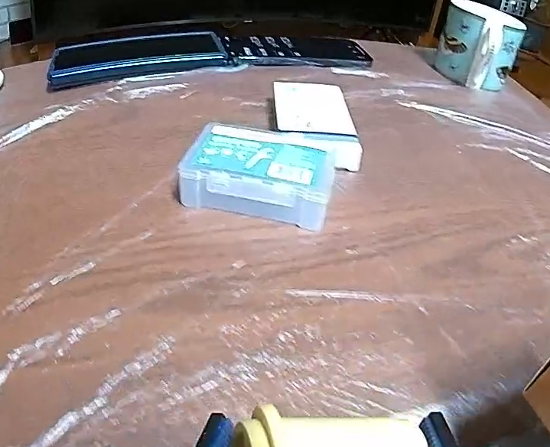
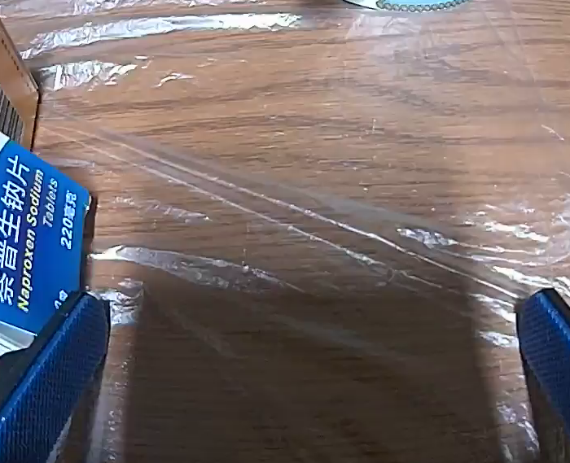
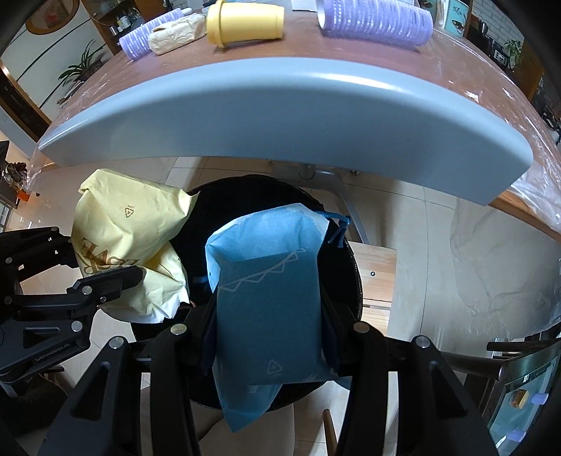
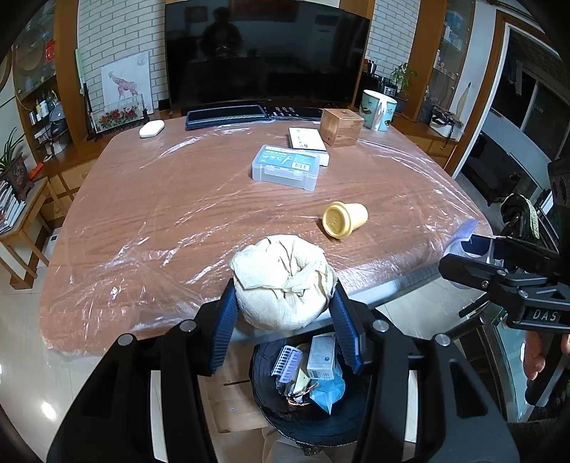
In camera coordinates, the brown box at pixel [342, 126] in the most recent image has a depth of 318mm.
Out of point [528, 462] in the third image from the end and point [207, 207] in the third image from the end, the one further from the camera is point [207, 207] in the third image from the end.
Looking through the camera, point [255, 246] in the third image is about 127mm away.
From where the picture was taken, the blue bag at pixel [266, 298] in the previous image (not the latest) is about 89mm away.
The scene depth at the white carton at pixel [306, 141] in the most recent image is 316mm.
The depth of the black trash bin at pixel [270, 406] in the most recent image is 238mm.
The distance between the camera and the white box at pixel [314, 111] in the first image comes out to 321mm.
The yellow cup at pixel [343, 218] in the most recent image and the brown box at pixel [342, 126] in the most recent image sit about 204mm from each other.
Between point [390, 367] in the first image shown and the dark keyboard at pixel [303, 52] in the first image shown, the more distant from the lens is the dark keyboard at pixel [303, 52] in the first image shown.
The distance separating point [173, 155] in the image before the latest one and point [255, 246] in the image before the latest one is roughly 69mm.
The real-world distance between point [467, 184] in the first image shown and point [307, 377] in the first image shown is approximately 194mm.
